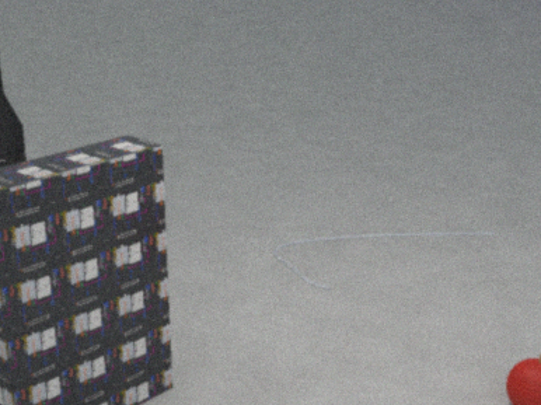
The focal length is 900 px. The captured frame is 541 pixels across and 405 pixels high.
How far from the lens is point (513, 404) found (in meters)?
0.947

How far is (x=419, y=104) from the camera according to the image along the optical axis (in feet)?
7.215

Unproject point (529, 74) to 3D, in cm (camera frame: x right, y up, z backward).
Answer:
(71.5, 35.3, -250.7)

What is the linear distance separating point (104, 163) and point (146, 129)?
3.768 feet

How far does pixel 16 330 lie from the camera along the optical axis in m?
0.823

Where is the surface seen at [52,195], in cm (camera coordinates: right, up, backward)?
(-19.9, 0.6, -81.7)

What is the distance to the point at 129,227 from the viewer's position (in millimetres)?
896

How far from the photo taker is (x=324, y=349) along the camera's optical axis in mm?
1083

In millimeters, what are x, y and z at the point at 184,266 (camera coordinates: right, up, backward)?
(-125, -94, -1305)

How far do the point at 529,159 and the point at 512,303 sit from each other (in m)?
0.658

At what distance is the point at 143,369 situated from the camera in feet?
3.146

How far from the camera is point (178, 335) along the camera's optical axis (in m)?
1.114

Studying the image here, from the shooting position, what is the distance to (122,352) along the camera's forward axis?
93.0cm

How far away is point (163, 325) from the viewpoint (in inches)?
37.99
